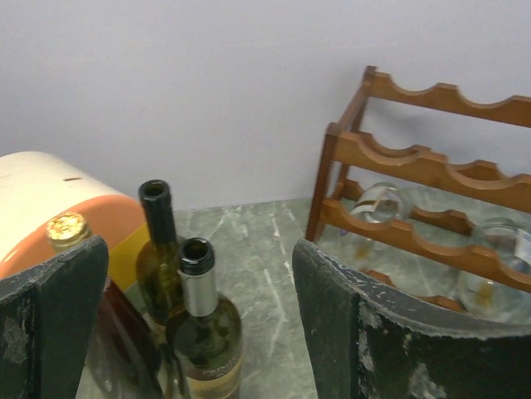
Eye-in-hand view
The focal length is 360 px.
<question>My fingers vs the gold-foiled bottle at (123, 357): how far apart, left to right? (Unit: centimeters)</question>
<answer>8.0 centimeters to the left</answer>
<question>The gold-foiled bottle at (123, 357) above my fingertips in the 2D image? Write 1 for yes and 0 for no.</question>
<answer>0</answer>
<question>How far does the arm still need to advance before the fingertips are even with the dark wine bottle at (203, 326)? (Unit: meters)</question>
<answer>0.033 meters</answer>
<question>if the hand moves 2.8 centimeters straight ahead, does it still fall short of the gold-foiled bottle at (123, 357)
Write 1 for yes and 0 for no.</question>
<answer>0</answer>
